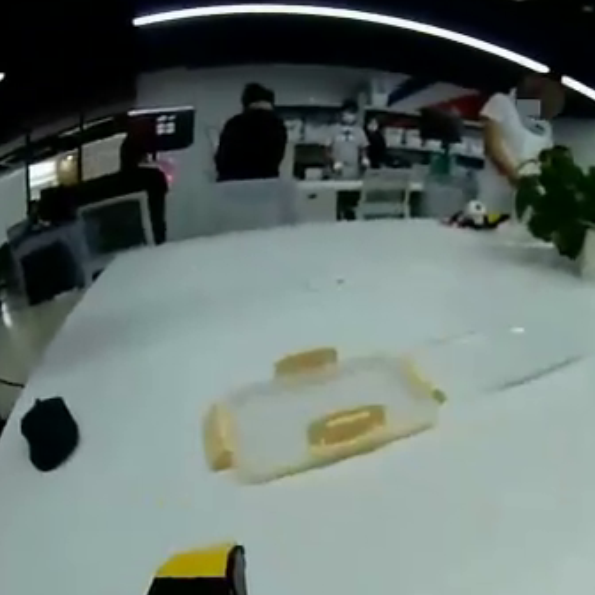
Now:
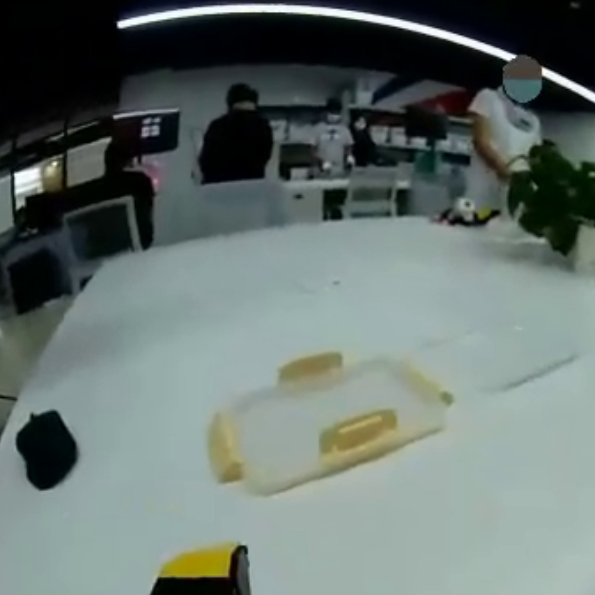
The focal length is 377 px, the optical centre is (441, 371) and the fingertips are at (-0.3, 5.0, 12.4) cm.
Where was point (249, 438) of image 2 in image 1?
[243, 429]
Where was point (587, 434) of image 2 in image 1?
[584, 436]
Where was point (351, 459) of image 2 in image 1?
[341, 452]
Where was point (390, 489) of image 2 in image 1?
[376, 483]
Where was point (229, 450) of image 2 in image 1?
[222, 440]
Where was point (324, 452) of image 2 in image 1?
[313, 444]
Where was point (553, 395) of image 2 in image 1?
[551, 397]
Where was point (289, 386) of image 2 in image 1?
[284, 380]
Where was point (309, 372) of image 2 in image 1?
[304, 367]
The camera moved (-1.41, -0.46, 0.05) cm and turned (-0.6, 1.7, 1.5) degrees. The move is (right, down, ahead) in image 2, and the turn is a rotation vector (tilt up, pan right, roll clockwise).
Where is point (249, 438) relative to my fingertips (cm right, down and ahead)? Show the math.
Match in image 1: (243, 429)
Lens distortion: too large to triangulate
Depth by eye ≈ 26.5 cm
Right of the camera ≈ -15.1 cm
Down from the camera ≈ 5.3 cm
Offset = (right, down, depth) − fingertips = (-15.1, 5.3, 26.5) − (-0.3, 5.0, 12.4) = (-14.8, 0.3, 14.1) cm
Would closing now pinch that exact spot? no
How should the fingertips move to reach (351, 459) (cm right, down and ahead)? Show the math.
Match in image 1: (341, 452)
Lens distortion: small
Without the rotation = (341, 452) rotated by (0.6, -1.7, -1.5) degrees = (331, 451)
Parallax in x = 331 − 351 = -20 px
Pixels from centre = 331 − 441 = -110 px
Depth = (focal length × move right − pixels from centre × move ahead) / parallax = (377 × (-1.41) − (-110) × 0.05) / (-20) = (-531.57 − (-5.5)) / (-20) = -526.07 / (-20) = 26.3 cm
Right of the camera ≈ -6.5 cm
Down from the camera ≈ 6.4 cm
Offset = (right, down, depth) − fingertips = (-6.5, 6.4, 26.3) − (-0.3, 5.0, 12.4) = (-6.2, 1.4, 13.9) cm
Would closing now pinch that exact spot? no
